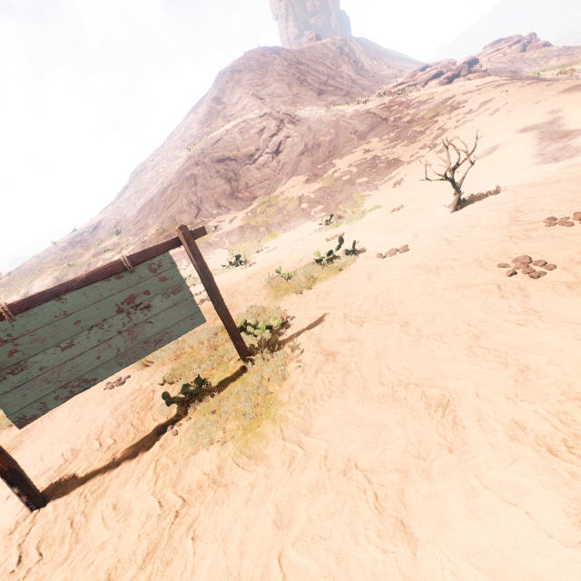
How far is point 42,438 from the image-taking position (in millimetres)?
4824

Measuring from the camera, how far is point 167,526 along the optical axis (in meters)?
2.45

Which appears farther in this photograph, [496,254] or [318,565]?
[496,254]

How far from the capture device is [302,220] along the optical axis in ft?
55.8

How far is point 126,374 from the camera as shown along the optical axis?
628 centimetres

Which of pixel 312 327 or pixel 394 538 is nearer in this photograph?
pixel 394 538

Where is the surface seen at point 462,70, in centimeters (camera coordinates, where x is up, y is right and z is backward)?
(2209, 1727, -2916)

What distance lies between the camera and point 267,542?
205 centimetres

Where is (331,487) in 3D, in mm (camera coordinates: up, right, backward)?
(-1497, 313, -2203)

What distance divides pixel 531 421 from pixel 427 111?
22453mm

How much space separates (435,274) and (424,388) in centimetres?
279

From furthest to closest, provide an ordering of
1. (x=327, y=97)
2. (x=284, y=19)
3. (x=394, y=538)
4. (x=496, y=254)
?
(x=284, y=19), (x=327, y=97), (x=496, y=254), (x=394, y=538)

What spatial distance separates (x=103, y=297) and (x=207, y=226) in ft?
62.7

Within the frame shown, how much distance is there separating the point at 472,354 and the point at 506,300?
45.4 inches

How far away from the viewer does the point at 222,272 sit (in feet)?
46.5

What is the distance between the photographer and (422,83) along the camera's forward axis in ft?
95.3

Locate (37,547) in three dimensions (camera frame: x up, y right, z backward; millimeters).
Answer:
(-2435, -2392, -2748)

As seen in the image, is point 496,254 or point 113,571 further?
point 496,254

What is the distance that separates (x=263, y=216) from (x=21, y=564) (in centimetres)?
1787

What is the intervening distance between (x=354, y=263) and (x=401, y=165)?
12105mm

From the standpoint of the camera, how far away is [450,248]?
229 inches

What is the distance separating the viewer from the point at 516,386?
2430 millimetres

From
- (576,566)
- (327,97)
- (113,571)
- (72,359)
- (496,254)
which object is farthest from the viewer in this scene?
(327,97)
